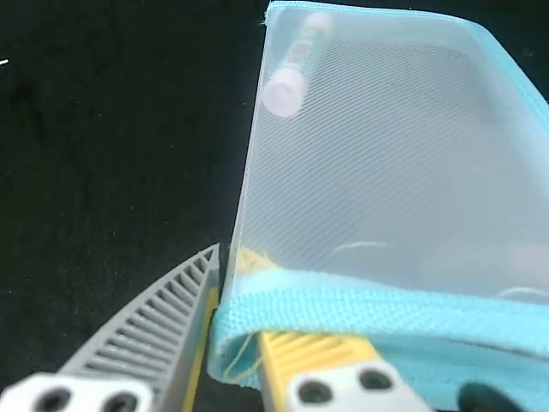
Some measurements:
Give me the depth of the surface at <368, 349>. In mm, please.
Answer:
87mm
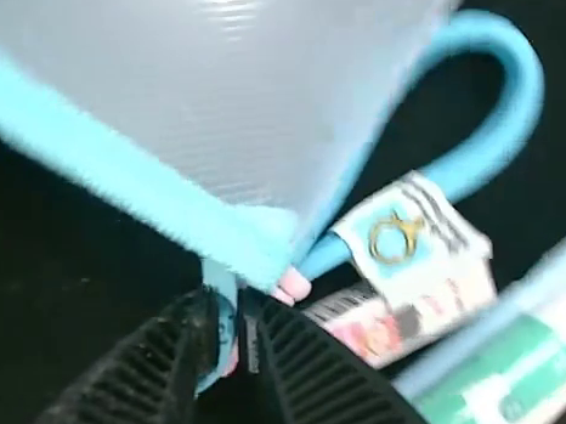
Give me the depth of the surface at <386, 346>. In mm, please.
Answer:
140mm
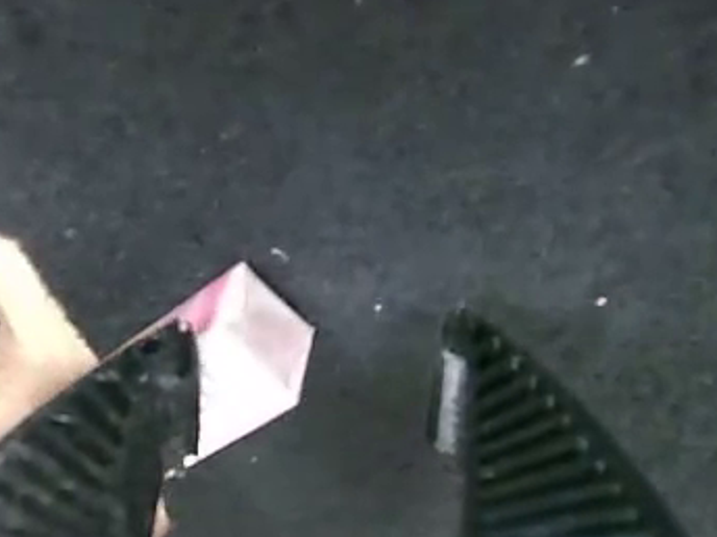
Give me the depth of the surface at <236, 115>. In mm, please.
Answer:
120mm
